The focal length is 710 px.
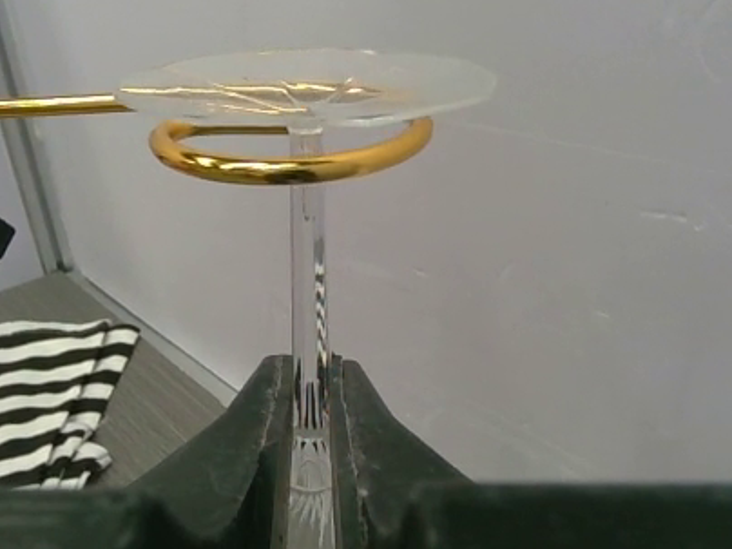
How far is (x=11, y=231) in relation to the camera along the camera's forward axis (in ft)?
0.64

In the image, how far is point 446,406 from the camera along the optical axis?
0.37 metres

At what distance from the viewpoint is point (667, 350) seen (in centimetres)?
26.2

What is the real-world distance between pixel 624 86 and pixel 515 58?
44mm

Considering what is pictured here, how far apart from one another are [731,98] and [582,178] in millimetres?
58

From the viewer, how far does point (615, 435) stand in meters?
0.29

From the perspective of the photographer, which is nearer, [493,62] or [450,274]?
[493,62]

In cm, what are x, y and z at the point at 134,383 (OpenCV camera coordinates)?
(-18.3, 8.6, 55.2)

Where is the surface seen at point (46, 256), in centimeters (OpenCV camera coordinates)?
(-36.2, -2.1, 78.3)

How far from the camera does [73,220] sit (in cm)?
73.2

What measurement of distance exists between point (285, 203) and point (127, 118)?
201 millimetres

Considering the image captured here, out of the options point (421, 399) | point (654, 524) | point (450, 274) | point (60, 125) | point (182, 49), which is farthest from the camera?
point (60, 125)

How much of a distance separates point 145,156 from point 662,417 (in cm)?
41.3

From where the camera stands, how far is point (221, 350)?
1.815ft

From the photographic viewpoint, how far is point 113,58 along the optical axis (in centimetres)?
52.6

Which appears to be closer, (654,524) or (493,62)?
(654,524)

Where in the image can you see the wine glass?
[308,236]

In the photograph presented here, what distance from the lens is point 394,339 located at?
38.3 cm
